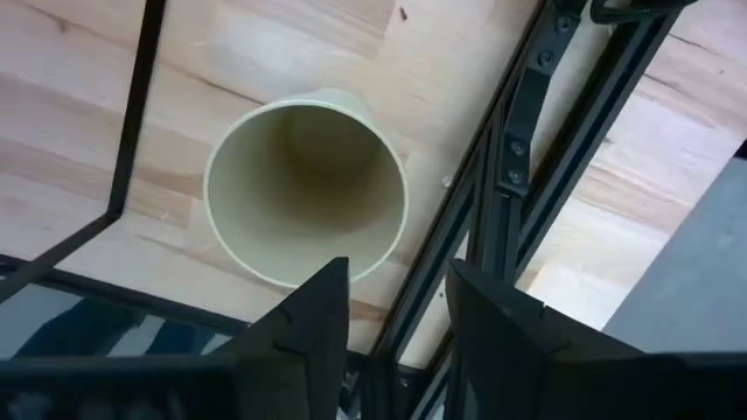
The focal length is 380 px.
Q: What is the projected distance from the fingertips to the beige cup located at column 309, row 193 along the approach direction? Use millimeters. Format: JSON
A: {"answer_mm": 128}
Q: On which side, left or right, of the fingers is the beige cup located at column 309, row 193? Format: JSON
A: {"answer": "left"}
